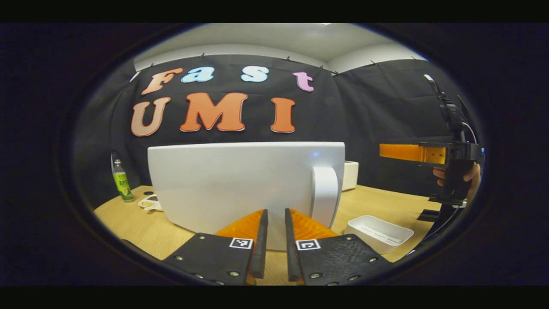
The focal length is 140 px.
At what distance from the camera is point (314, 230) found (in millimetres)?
92

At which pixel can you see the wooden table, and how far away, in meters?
(386, 201), 0.373 meters

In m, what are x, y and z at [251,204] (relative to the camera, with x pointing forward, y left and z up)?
(0.157, 0.028, -0.066)

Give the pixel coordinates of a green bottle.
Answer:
(122,180)

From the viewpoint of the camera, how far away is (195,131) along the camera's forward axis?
72.2 cm

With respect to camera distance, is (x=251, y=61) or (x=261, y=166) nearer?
(x=261, y=166)

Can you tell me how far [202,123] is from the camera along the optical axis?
0.74 m

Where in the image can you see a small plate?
(150, 203)

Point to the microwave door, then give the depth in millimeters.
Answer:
(240,184), 153 millimeters

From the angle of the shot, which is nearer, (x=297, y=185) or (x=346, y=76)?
(x=297, y=185)

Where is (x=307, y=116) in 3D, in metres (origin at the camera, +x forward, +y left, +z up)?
(1.053, -0.268, 0.378)

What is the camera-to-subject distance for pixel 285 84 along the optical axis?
981 mm

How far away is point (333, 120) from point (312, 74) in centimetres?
58.5

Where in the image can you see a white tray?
(379,231)

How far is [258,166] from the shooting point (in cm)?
14.7

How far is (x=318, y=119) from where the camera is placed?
1.10 metres

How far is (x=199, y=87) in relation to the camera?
0.72 meters

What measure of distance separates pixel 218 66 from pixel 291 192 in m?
1.13

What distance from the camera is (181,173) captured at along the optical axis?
16.0 centimetres

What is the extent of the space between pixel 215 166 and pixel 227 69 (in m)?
1.04

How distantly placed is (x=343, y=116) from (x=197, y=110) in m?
1.27

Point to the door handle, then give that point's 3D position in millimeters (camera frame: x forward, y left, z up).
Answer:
(324, 195), at (128, -51, -44)

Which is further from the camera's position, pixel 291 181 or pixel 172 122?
pixel 172 122
